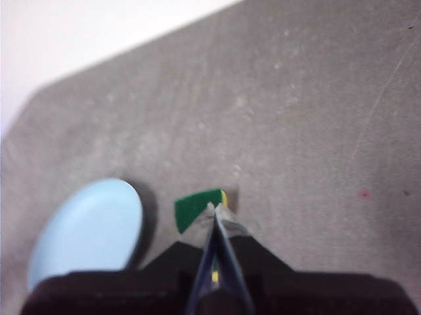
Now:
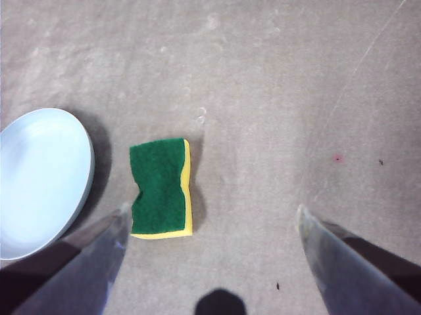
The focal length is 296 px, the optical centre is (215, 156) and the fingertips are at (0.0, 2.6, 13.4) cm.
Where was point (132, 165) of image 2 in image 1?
[176, 217]
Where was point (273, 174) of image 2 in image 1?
[306, 215]
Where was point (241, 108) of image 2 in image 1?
[270, 162]
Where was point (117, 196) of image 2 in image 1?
[162, 249]
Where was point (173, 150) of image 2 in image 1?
[211, 199]
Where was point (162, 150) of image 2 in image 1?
[202, 200]
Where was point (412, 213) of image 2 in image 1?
out of view
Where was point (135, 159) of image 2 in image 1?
[179, 211]
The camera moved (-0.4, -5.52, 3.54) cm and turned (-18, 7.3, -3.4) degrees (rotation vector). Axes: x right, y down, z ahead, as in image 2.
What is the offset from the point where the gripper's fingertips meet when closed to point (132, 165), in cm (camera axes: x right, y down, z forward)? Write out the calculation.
In image 1: (176, 217)
Lens distortion: small
With the camera's turn undone = (176, 217) rotated by (18, -7.3, 3.4) degrees = (136, 120)
Shift in y = 120 − 165 = -45 px
Pixels from centre = 120 − 156 = -36 px
Depth = (focal length × move down − pixels from centre × move ahead) / shift = (296 × (-5.52) − (-36) × 3.54) / (-45) = (-1633.92 − (-127.44)) / (-45) = -1506.48 / (-45) = 33.5 cm
Right of the camera = (x − centre x) × depth / focal length = (132 − 215) × 33.5 / 296 = -9.4 cm
Down from the camera = (y − centre y) × depth / focal length = (165 − 156) × 33.5 / 296 = 1.0 cm
Offset = (right, down, depth) − fingertips = (-9.4, 1.0, 33.5) − (0.0, 2.6, 13.4) = (-9.4, -1.6, 20.1) cm
Between the fingers? no
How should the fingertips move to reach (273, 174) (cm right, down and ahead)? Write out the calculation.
In image 1: (306, 215)
Lens distortion: small
With the camera's turn undone = (306, 215) rotated by (18, -7.3, 3.4) degrees = (264, 125)
Shift in y = 125 − 174 = -49 px
Pixels from centre = 125 − 156 = -31 px
Depth = (focal length × move down − pixels from centre × move ahead) / shift = (296 × (-5.52) − (-31) × 3.54) / (-49) = (-1633.92 − (-109.74)) / (-49) = -1524.18 / (-49) = 31.1 cm
Right of the camera = (x − centre x) × depth / focal length = (273 − 215) × 31.1 / 296 = 6.1 cm
Down from the camera = (y − centre y) × depth / focal length = (174 − 156) × 31.1 / 296 = 1.9 cm
Offset = (right, down, depth) − fingertips = (6.1, 1.9, 31.1) − (0.0, 2.6, 13.4) = (6.1, -0.7, 17.7) cm
Between the fingers? no
